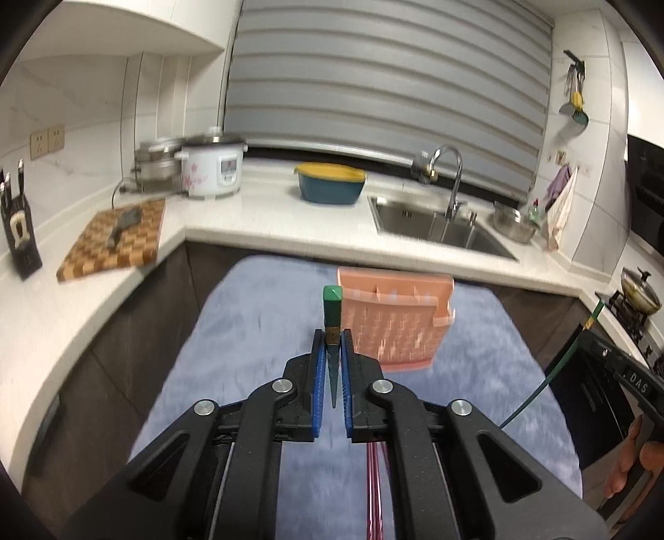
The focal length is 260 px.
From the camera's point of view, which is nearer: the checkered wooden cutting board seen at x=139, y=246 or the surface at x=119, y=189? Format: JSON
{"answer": "checkered wooden cutting board seen at x=139, y=246"}

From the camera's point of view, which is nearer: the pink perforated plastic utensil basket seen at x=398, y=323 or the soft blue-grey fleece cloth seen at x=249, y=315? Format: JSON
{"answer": "pink perforated plastic utensil basket"}

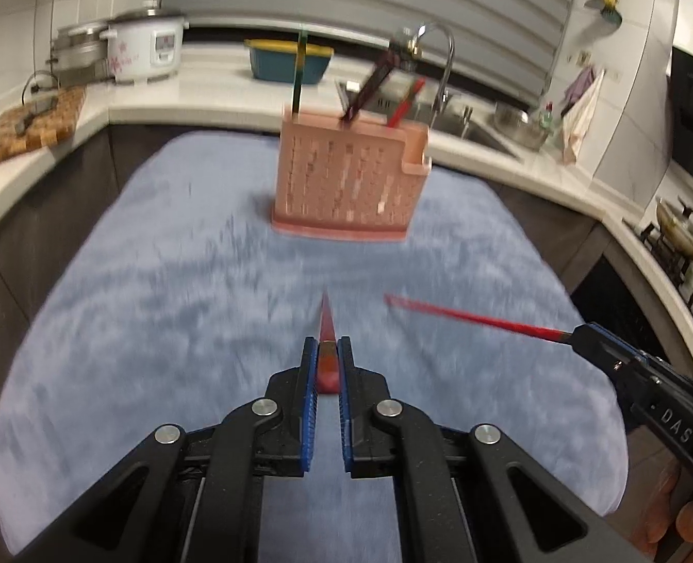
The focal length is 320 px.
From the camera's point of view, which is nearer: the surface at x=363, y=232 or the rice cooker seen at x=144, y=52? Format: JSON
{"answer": "surface at x=363, y=232"}

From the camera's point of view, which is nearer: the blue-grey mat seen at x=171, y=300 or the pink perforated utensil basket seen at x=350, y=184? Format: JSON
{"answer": "blue-grey mat"}

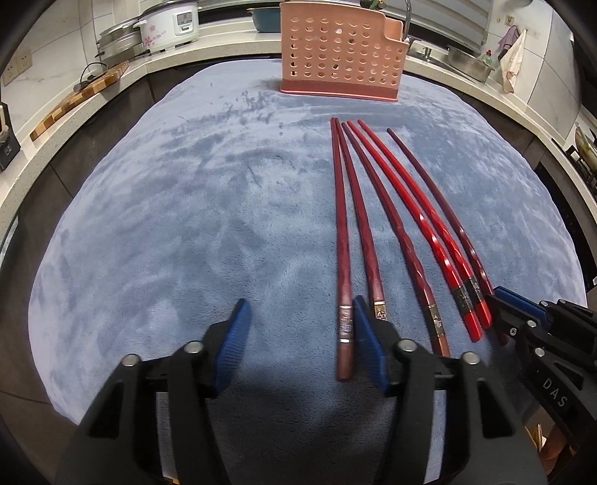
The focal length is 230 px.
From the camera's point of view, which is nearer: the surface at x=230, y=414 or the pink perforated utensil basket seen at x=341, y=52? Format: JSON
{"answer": "surface at x=230, y=414"}

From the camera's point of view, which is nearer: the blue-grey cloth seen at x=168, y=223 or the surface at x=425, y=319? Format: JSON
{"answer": "surface at x=425, y=319"}

